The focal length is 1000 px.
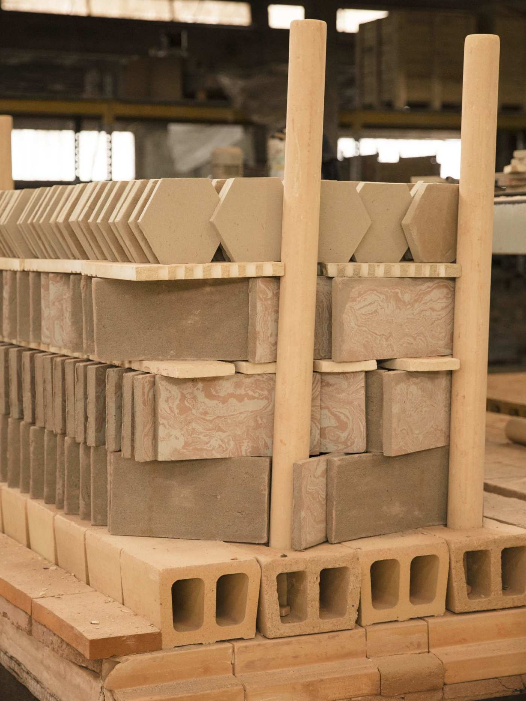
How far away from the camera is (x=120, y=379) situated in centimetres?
400

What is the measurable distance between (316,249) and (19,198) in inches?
76.5

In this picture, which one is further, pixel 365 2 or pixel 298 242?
pixel 365 2

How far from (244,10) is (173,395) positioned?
11372 millimetres

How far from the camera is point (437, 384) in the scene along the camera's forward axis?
13.6ft

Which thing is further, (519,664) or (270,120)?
(270,120)

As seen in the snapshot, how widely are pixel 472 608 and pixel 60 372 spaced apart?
2006mm

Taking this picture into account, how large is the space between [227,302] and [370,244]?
2.12ft

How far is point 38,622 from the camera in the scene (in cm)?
391

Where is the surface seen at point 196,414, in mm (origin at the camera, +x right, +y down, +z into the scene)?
(-257, 248, 3846)

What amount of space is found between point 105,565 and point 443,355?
5.33 ft

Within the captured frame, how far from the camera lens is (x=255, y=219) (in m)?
3.80

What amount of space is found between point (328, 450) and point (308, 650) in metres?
0.79

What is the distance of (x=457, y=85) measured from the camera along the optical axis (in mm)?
12133

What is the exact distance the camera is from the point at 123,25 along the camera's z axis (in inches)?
473

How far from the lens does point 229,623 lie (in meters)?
3.68

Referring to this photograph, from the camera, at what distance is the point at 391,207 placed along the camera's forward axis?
4.07 metres

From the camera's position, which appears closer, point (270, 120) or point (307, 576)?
point (307, 576)

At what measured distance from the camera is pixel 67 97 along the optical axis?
1136 cm

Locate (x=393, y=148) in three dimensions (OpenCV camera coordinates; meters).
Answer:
(1.71, -2.65, 13.11)

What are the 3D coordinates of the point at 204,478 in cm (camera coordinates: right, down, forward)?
(-23, 51, 394)
